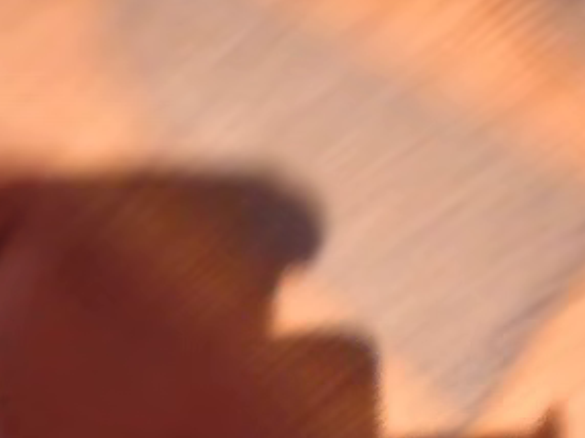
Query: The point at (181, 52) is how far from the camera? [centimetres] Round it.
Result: 29cm
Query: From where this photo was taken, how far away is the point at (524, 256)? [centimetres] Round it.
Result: 27cm
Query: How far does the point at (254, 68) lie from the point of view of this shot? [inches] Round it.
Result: 11in
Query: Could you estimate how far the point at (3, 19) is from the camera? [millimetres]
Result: 293mm
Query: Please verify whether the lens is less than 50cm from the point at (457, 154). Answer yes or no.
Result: Yes
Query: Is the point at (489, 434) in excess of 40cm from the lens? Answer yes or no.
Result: No
